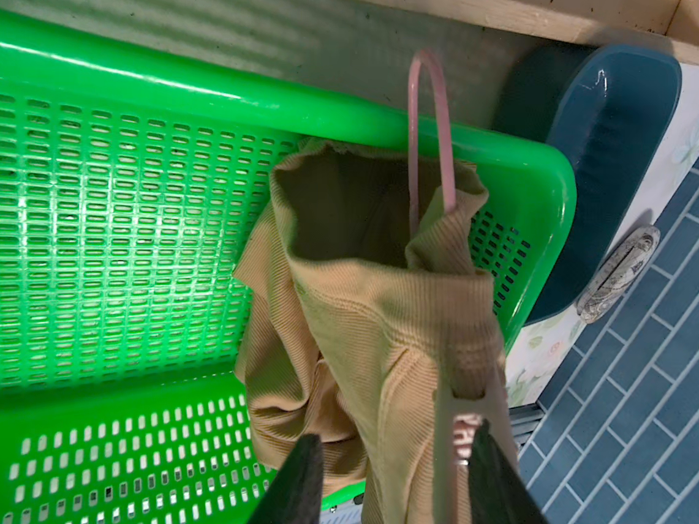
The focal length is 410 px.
Query: Suppose you drive the end effector forward by 30mm. Would you still come up short of the tan cloth at (372, 305)?
Result: yes
Query: What is the remaining forward travel for the fingers to reach the green basket at (46, 167)?
Result: 121mm
Query: how to center the jaws on the green basket at (46, 167)? left or right, up or down, how much
Result: left: 165mm and up: 15mm
Query: If I wanted my jaws lined up with the tan cloth at (372, 305), how far would I slide sideways?
Result: left: 8mm
